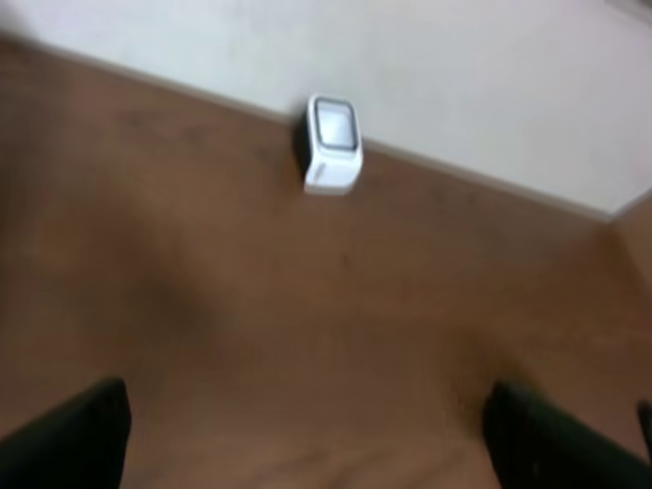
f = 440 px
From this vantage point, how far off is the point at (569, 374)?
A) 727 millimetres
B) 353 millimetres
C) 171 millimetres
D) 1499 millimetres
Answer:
A
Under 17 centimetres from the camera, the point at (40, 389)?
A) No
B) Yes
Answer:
A
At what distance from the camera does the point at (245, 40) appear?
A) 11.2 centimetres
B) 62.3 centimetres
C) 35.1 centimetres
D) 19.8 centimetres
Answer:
B
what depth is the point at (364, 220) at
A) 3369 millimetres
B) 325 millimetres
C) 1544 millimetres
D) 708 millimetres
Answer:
D
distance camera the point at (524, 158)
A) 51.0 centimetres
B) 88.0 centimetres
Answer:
B
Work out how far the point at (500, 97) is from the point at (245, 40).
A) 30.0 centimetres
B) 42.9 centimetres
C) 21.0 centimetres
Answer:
B
